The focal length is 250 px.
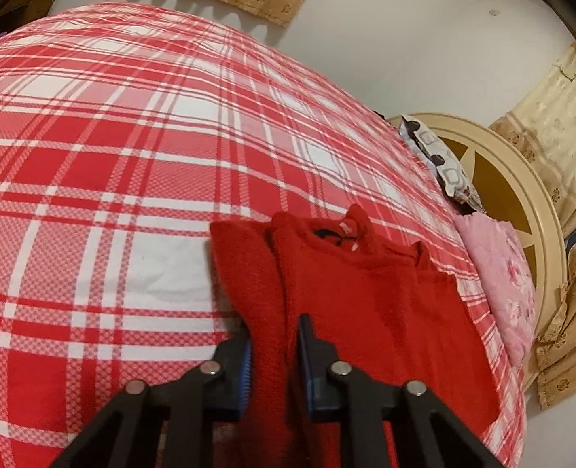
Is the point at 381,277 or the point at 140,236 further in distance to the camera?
the point at 381,277

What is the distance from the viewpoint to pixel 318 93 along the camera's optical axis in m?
0.601

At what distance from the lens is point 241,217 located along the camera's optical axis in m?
0.158

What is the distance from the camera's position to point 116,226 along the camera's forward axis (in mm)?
104

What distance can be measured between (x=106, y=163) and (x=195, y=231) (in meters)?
0.075

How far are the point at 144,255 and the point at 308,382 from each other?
93mm

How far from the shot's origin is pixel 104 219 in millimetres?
101

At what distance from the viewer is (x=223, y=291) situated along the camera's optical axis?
12.1 cm

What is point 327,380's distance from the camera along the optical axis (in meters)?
0.073

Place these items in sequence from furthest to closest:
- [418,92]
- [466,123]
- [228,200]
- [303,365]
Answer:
[418,92] → [466,123] → [228,200] → [303,365]

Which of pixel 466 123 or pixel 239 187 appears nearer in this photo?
pixel 239 187

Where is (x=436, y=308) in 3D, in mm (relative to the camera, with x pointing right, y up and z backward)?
(156, -73, -217)

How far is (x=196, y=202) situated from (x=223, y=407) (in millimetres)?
117

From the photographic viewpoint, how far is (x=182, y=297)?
10.6 centimetres

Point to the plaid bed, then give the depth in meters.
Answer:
(121, 144), 0.133 meters

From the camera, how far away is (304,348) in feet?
0.296

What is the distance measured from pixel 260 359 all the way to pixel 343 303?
67 mm

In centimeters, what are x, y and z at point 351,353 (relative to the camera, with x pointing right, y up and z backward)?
(3.6, -6.5, -12.3)
